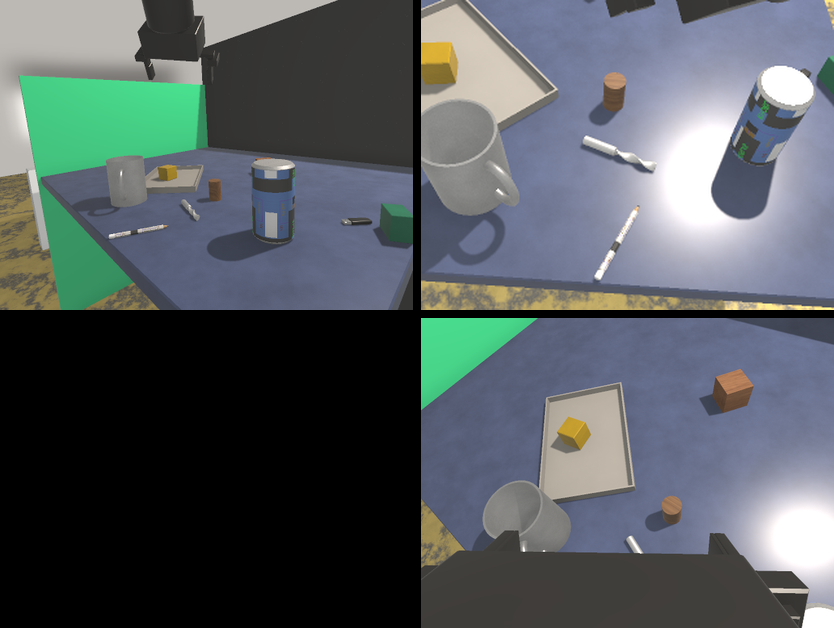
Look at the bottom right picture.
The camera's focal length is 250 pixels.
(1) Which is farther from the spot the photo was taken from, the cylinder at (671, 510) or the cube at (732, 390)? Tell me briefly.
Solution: My answer is the cube.
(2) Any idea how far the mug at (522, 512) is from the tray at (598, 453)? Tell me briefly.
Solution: Somewhere around 16.9 cm.
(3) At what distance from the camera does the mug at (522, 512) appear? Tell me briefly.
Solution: I'd say 42.2 cm.
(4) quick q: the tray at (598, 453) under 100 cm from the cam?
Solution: yes
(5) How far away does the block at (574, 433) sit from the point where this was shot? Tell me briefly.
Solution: It's about 47.0 cm away.
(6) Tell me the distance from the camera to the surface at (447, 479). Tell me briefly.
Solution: That's 52.4 cm.
